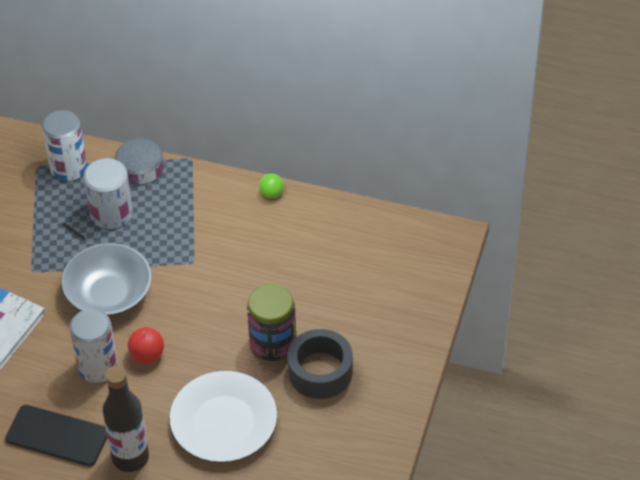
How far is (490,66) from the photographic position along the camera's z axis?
11.065ft

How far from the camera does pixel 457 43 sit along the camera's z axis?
3.352 meters

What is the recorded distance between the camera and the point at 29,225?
3.267 metres

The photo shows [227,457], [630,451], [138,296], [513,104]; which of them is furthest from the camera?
[630,451]

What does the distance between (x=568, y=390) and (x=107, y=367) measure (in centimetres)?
137.3

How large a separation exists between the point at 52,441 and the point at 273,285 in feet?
1.417

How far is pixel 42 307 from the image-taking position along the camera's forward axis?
3139mm

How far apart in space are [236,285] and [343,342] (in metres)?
0.242

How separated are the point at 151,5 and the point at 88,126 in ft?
1.410

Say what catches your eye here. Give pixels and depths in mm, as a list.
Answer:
- phone [57, 435]: 2989 mm
- plate [223, 416]: 3012 mm

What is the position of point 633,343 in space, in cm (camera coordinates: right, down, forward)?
(69.5, 22.9, 415.2)

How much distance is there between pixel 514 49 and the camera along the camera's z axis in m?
3.322

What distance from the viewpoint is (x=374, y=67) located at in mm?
3464

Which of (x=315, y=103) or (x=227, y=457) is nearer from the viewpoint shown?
(x=227, y=457)

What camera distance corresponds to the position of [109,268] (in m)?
3.196

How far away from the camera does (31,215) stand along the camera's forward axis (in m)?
3.281

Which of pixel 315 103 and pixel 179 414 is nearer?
pixel 179 414

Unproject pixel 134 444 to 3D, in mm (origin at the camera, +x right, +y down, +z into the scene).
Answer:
(-287, 316, 2898)
